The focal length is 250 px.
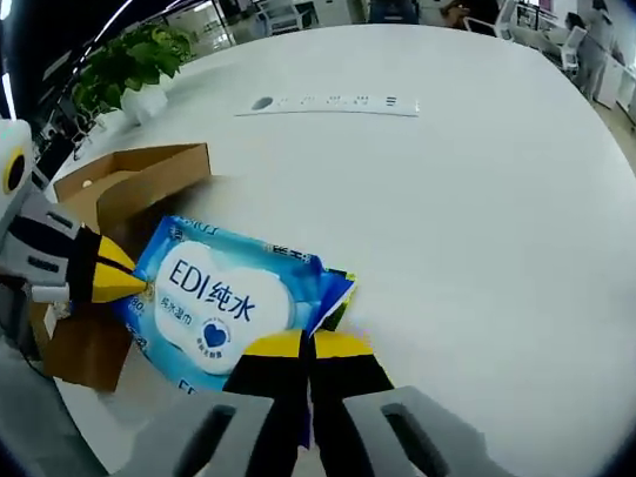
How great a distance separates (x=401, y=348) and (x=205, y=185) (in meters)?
0.28

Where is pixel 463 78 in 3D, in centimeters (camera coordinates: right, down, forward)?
(25.5, -26.7, 30.3)

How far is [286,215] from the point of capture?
0.23 metres

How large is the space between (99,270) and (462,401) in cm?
26.4

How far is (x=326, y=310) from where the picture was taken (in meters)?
0.12

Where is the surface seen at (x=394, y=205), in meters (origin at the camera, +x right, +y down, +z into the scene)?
(0.067, -0.029, 0.210)

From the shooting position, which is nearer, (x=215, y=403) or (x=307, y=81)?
(x=215, y=403)

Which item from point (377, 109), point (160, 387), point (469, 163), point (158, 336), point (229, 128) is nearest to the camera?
point (158, 336)

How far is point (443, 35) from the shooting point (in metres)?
0.44

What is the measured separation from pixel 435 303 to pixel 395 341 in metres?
0.04

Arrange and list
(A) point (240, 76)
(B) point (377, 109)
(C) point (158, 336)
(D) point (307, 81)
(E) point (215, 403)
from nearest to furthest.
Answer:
(E) point (215, 403) < (C) point (158, 336) < (B) point (377, 109) < (D) point (307, 81) < (A) point (240, 76)

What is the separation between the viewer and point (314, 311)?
12.4 centimetres

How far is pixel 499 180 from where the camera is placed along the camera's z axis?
0.20m

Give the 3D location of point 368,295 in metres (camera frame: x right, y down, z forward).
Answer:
(0.037, 0.042, 0.175)

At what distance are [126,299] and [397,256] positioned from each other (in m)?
0.22

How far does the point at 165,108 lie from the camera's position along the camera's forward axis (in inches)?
21.16

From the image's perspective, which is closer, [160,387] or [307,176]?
[160,387]

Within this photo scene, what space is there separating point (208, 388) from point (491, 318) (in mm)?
194

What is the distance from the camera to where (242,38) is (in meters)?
3.59

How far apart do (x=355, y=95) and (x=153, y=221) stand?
0.34 m

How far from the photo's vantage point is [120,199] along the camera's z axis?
0.16 meters

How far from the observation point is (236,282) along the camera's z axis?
0.466 ft

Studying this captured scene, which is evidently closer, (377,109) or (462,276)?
(462,276)
